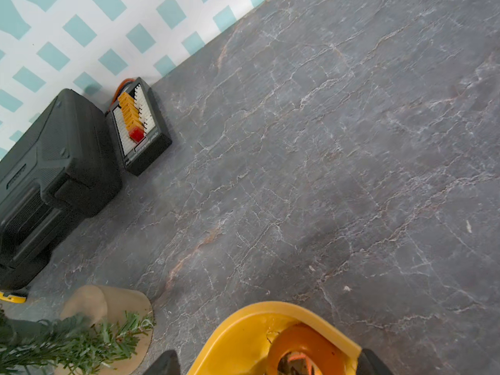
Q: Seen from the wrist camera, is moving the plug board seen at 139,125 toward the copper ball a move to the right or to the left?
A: right
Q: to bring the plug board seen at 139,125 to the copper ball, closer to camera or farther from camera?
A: closer
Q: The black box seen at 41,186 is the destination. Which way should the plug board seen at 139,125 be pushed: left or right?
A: left
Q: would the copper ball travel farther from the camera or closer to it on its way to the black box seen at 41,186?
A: farther
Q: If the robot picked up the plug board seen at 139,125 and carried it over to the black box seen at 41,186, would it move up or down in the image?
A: down
